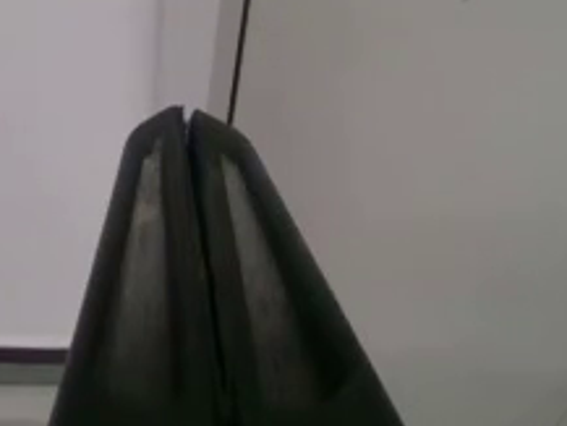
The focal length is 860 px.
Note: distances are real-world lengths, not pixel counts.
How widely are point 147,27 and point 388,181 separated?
0.854ft

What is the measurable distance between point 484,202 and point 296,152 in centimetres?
8.4

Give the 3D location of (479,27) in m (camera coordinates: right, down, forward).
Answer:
(0.061, -0.060, 0.287)

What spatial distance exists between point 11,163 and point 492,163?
0.380m

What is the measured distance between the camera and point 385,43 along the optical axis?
0.932 ft

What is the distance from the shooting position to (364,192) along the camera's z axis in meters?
0.335

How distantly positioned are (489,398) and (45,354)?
0.441 metres

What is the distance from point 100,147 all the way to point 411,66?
353 mm

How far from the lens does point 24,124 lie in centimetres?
57.4

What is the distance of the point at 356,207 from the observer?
340mm

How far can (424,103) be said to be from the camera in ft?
1.006

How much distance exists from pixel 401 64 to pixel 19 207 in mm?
420

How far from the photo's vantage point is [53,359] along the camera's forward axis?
0.771m

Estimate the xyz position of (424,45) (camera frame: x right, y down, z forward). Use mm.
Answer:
(44, -55, 288)

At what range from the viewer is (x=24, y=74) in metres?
0.546

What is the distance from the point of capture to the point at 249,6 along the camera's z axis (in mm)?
262

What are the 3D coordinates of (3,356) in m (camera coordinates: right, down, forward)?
(-0.261, 0.135, 0.763)

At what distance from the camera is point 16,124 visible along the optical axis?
1.880 ft
